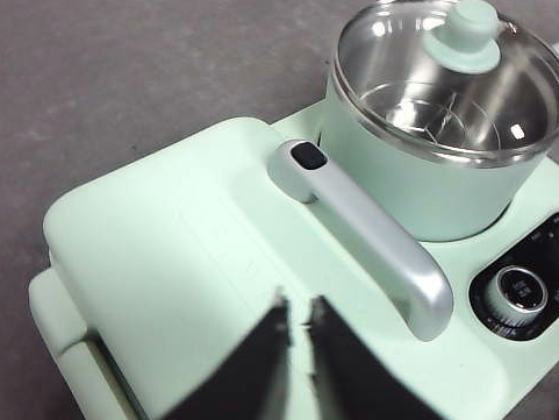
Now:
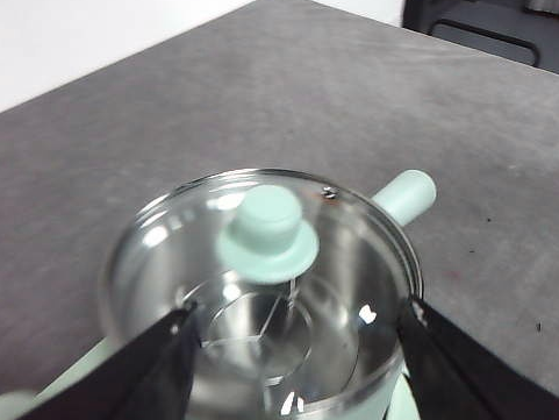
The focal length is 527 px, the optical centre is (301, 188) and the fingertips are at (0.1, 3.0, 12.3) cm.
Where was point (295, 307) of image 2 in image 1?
[449, 121]
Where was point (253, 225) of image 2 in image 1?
[461, 23]
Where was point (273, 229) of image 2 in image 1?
[476, 30]
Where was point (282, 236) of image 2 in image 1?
[480, 38]
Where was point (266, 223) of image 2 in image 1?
[471, 24]
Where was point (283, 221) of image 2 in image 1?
[485, 24]
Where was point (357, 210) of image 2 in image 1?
[527, 50]
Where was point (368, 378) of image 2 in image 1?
[516, 149]
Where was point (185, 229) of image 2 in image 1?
[393, 36]
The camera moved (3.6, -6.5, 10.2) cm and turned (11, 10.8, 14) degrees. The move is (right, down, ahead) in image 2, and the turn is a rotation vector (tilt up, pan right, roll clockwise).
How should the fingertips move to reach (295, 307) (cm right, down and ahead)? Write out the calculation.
Match in image 1: (449, 121)
Lens distortion: small
Without the rotation = (449, 121) rotated by (-11, -10.8, -14) degrees = (338, 202)
Shift in y = 202 - 307 = -105 px
Pixels from centre = 202 - 188 = 14 px
Depth = (focal length × move down - pixels from centre × move ahead) / shift = (527 × (-6.5) - 14 × 10.2) / (-105) = (-3425.5 - 142.8) / (-105) = -3568.3 / (-105) = 34.0 cm
Right of the camera = (x - centre x) × depth / focal length = (295 - 301) × 34.0 / 527 = -0.4 cm
Down from the camera = (y - centre y) × depth / focal length = (307 - 188) × 34.0 / 527 = 7.7 cm
From the fingertips = (right, down, depth) - fingertips = (-0.4, 7.7, 34.0) - (0.1, 3.0, 12.3) = (-0.5, 4.7, 21.7) cm
Is that point where the fingertips would close? no
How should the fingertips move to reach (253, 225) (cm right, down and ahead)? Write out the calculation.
Match in image 1: (461, 23)
Lens distortion: small
Without the rotation = (461, 23) rotated by (-11, -10.8, -14) degrees = (324, 112)
Shift in y = 112 - 225 = -113 px
Pixels from centre = 112 - 188 = -76 px
Depth = (focal length × move down - pixels from centre × move ahead) / shift = (527 × (-6.5) - (-76) × 10.2) / (-113) = (-3425.5 - (-775.2)) / (-113) = -2650.3 / (-113) = 23.5 cm
Right of the camera = (x - centre x) × depth / focal length = (253 - 301) × 23.5 / 527 = -2.1 cm
Down from the camera = (y - centre y) × depth / focal length = (225 - 188) × 23.5 / 527 = 1.6 cm
From the fingertips = (right, down, depth) - fingertips = (-2.1, 1.6, 23.5) - (0.1, 3.0, 12.3) = (-2.2, -1.4, 11.2) cm
Is that point where the fingertips would close? no
